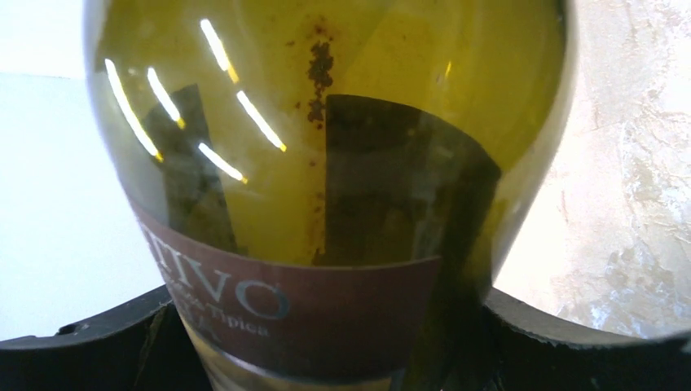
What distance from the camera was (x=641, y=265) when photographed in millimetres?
303

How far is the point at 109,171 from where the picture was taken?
638 millimetres

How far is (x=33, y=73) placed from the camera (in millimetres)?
633

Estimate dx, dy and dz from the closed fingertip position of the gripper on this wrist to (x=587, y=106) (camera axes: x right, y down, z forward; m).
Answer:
(0.236, -0.113, 0.186)

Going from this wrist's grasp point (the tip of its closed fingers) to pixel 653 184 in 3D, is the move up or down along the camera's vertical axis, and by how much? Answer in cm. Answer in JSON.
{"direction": "up", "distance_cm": 3.6}

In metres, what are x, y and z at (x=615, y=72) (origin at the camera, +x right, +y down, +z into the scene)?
(0.239, -0.114, 0.312)

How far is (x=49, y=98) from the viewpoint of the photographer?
63.3 centimetres

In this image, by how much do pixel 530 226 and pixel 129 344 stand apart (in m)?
0.411

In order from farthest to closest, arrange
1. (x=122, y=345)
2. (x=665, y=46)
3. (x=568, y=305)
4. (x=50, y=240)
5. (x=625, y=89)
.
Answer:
1. (x=50, y=240)
2. (x=568, y=305)
3. (x=625, y=89)
4. (x=665, y=46)
5. (x=122, y=345)

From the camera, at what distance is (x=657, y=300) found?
0.967 ft

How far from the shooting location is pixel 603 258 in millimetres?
330

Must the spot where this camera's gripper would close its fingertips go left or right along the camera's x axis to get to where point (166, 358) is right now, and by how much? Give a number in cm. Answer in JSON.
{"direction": "left", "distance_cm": 3.5}

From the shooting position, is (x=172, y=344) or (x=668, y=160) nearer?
(x=172, y=344)

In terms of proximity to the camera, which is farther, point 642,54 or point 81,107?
point 81,107

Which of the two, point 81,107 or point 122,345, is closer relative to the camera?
point 122,345

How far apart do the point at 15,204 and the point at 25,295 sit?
14.9 centimetres

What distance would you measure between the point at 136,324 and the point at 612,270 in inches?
15.18

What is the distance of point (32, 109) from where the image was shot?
0.617 m

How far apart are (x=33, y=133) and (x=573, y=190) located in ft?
2.713

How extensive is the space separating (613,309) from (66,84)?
2.984 ft

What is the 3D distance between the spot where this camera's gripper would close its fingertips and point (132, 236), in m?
0.610

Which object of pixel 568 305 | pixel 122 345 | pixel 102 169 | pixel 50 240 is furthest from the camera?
pixel 102 169

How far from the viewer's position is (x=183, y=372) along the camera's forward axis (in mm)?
91

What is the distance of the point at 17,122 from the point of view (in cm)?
60.0

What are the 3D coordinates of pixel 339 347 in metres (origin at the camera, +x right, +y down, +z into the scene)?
(-0.002, 0.020, 0.047)

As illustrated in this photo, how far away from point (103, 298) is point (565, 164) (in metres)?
0.696

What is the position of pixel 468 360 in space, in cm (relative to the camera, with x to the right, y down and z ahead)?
(3.1, 4.3, 9.2)
